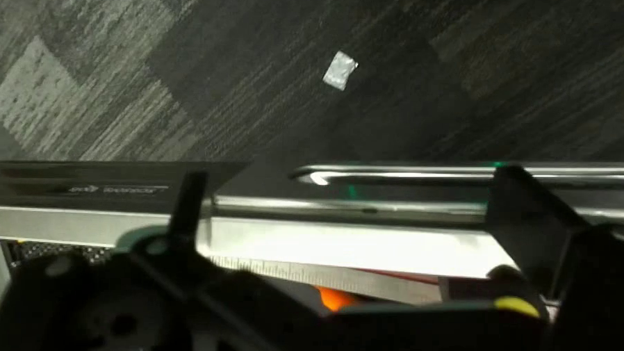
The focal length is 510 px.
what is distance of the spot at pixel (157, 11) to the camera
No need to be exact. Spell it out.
one thousand one hundred ninety-one millimetres
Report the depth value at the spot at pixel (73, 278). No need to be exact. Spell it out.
ninety-eight millimetres
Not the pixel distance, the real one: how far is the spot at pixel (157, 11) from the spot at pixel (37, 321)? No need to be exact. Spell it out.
one thousand two hundred twenty-three millimetres
